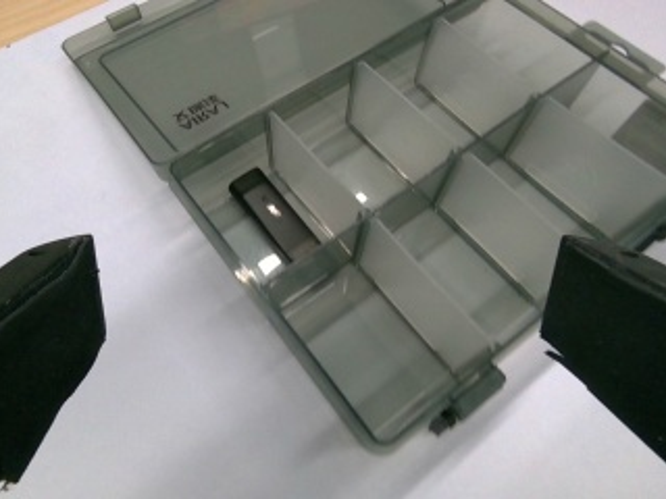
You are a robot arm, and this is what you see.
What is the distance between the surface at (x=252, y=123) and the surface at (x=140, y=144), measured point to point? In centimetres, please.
Looks like 5.6 cm.
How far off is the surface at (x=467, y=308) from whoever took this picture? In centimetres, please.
19.5 cm.
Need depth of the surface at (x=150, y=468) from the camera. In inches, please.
It's 6.2 in away.
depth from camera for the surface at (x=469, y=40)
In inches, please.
The surface at (x=469, y=40) sits about 8.2 in away.
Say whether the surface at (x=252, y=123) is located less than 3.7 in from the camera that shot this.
No.
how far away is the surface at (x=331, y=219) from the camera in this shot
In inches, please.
7.7 in.
